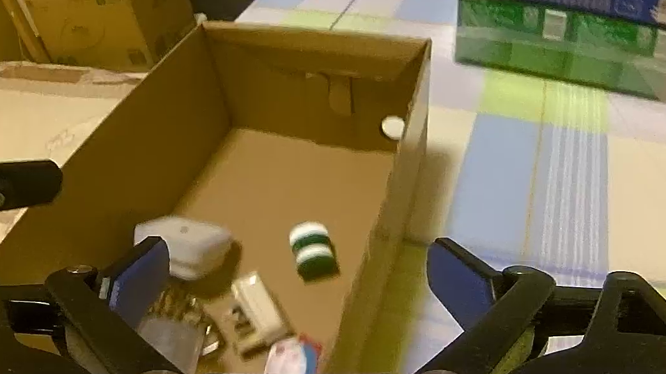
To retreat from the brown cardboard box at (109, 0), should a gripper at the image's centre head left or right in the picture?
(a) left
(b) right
b
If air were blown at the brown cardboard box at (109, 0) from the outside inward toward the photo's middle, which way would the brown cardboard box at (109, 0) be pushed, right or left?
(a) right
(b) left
a
